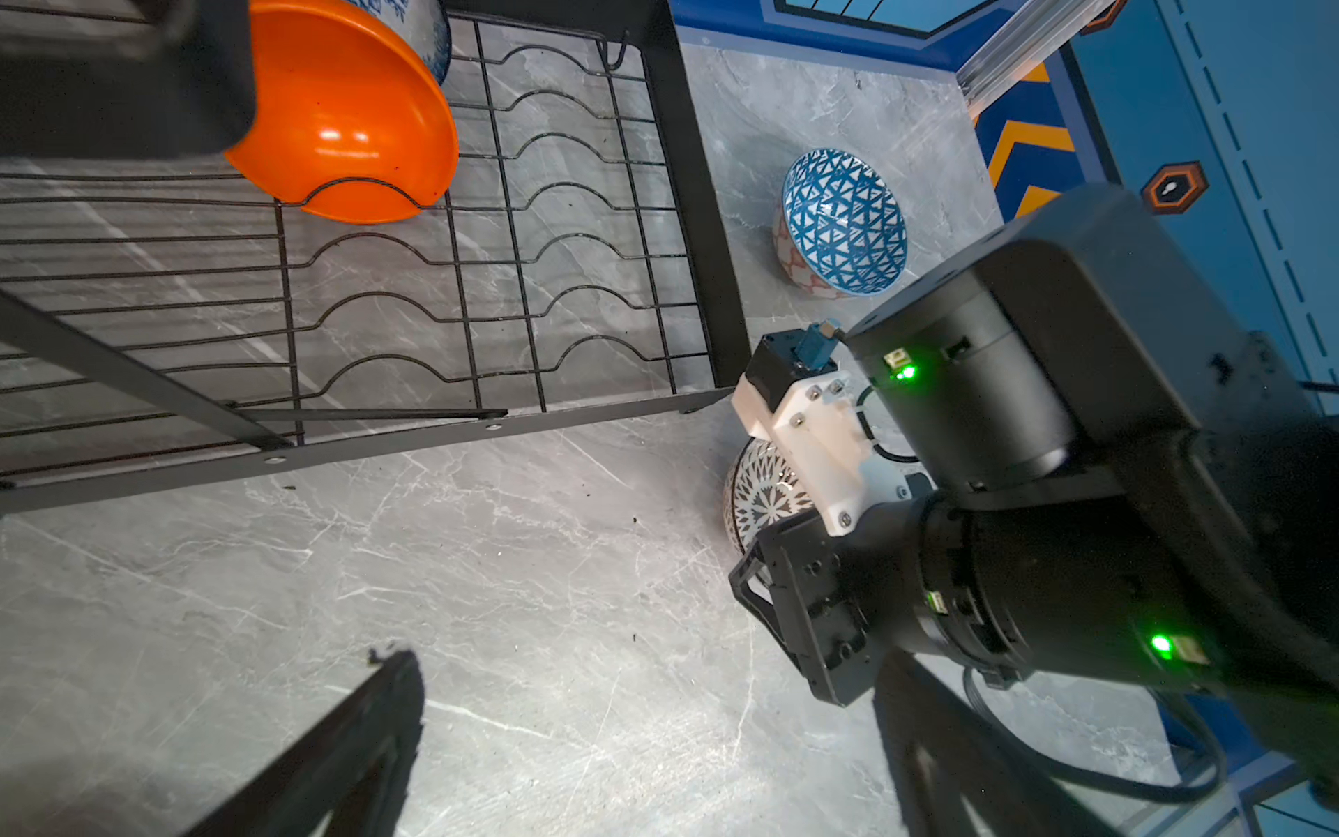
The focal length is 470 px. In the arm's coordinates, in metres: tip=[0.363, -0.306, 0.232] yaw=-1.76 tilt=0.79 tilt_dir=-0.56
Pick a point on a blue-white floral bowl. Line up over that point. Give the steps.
Blue-white floral bowl: at (424, 28)
Where the gripper would land: (529, 589)
Offset right in the image ≈ -0.085 m
Offset up in the image ≈ 0.299 m
Image right, in the arm's axes = (cos(yaw), sin(yaw)) = (cos(-1.76), sin(-1.76)) = (-0.188, -0.982)
Image up, in the arm's axes = (-sin(yaw), cos(yaw)) = (0.982, -0.188)
Move = offset right × image right + offset up × image up = -0.085 × (-0.188, -0.982) + 0.299 × (0.982, -0.188) = (0.310, 0.027) m
Goal = tip + move = (0.363, -0.306) + (0.310, 0.027) = (0.673, -0.279) m
Distance to move = √(0.310² + 0.027²) = 0.311 m
Lined up before moving (within 0.02 m)? 0.311 ≥ 0.02, so no
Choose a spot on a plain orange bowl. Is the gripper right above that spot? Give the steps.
Plain orange bowl: at (347, 123)
Where the gripper would land: (529, 589)
Offset right in the image ≈ -0.118 m
Offset up in the image ≈ 0.238 m
Image right, in the arm's axes = (cos(yaw), sin(yaw)) = (cos(-1.76), sin(-1.76)) = (-0.188, -0.982)
Image up, in the arm's axes = (-sin(yaw), cos(yaw)) = (0.982, -0.188)
Move = offset right × image right + offset up × image up = -0.118 × (-0.188, -0.982) + 0.238 × (0.982, -0.188) = (0.256, 0.071) m
Goal = tip + move = (0.363, -0.306) + (0.256, 0.071) = (0.619, -0.235) m
Distance to move = √(0.256² + 0.071²) = 0.266 m
Lined up (within 0.02 m)? 0.266 ≥ 0.02, so no
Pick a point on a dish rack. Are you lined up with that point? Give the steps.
Dish rack: at (698, 217)
Where the gripper would land: (529, 589)
Offset right in the image ≈ 0.096 m
Offset up in the image ≈ 0.232 m
Image right, in the arm's axes = (cos(yaw), sin(yaw)) = (cos(-1.76), sin(-1.76)) = (-0.188, -0.982)
Image up, in the arm's axes = (-sin(yaw), cos(yaw)) = (0.982, -0.188)
Move = offset right × image right + offset up × image up = 0.096 × (-0.188, -0.982) + 0.232 × (0.982, -0.188) = (0.210, -0.138) m
Goal = tip + move = (0.363, -0.306) + (0.210, -0.138) = (0.573, -0.444) m
Distance to move = √(0.210² + (-0.138)²) = 0.251 m
Lined up (within 0.02 m)? 0.251 ≥ 0.02, so no
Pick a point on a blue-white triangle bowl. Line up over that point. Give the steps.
Blue-white triangle bowl: at (844, 220)
Where the gripper would land: (529, 589)
Offset right in the image ≈ 0.249 m
Offset up in the image ≈ 0.280 m
Image right, in the arm's axes = (cos(yaw), sin(yaw)) = (cos(-1.76), sin(-1.76)) = (-0.188, -0.982)
Image up, in the arm's axes = (-sin(yaw), cos(yaw)) = (0.982, -0.188)
Move = offset right × image right + offset up × image up = 0.249 × (-0.188, -0.982) + 0.280 × (0.982, -0.188) = (0.228, -0.297) m
Goal = tip + move = (0.363, -0.306) + (0.228, -0.297) = (0.591, -0.603) m
Distance to move = √(0.228² + (-0.297)²) = 0.374 m
Lined up before moving (within 0.02 m)? 0.374 ≥ 0.02, so no
